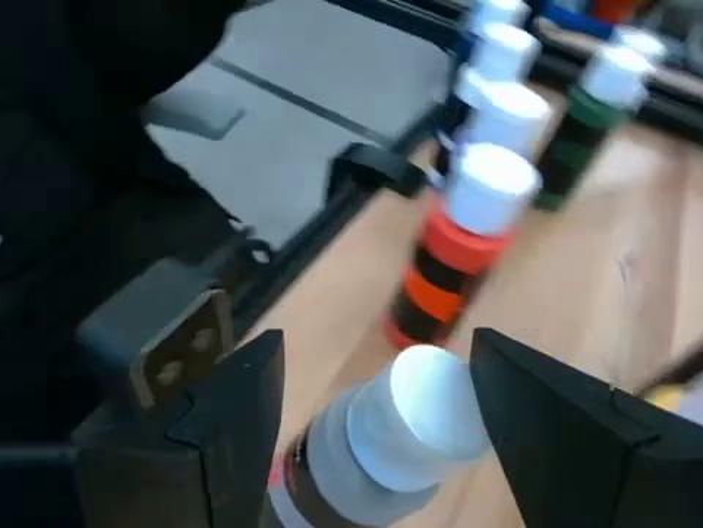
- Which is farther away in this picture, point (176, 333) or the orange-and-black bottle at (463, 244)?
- It's the orange-and-black bottle at (463, 244).
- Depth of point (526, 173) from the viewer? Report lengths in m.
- That's 0.160 meters.
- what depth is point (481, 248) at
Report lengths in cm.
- 17.3 centimeters, roughly.
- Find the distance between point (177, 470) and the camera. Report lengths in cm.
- Approximately 5.0 centimeters.
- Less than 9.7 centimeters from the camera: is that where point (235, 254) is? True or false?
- False
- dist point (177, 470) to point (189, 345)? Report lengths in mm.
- Best guess: 117 millimeters.
